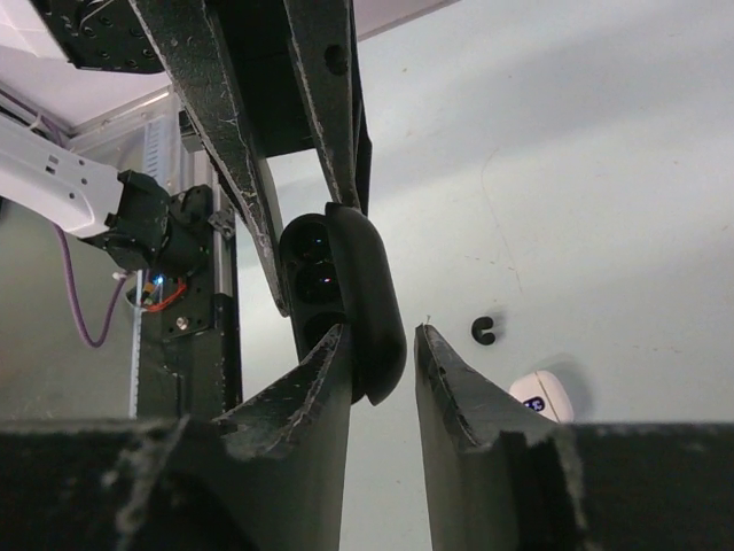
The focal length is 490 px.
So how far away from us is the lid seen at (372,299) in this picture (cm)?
Looks like 14.5 centimetres.
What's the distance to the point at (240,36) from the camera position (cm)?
It's 17.4 centimetres away.
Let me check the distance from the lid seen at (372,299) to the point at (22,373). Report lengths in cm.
Looks like 71.2 centimetres.
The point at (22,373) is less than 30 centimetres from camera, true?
no
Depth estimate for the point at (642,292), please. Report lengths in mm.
I'd estimate 426 millimetres.
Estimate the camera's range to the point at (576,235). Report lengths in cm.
Its depth is about 46.4 centimetres.
